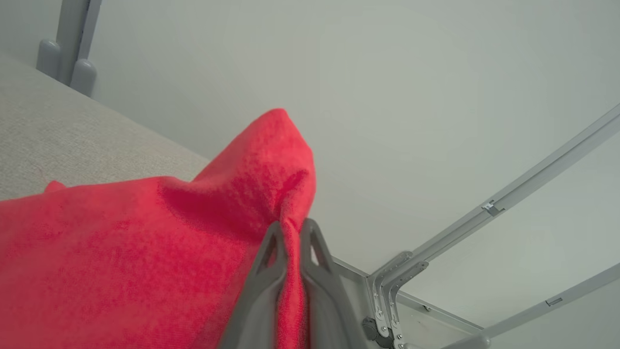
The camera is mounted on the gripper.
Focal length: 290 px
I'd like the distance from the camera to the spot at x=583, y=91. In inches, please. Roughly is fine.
The depth is 25 inches.
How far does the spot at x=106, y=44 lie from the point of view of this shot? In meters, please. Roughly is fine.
About 0.55 meters from the camera.
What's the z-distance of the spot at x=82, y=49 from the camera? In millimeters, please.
The depth is 555 millimeters.
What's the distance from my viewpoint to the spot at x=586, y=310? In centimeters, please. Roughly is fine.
About 60 centimeters from the camera.
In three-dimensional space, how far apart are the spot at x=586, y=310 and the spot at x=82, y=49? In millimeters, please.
~1169 millimeters
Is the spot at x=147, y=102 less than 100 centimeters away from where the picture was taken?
yes
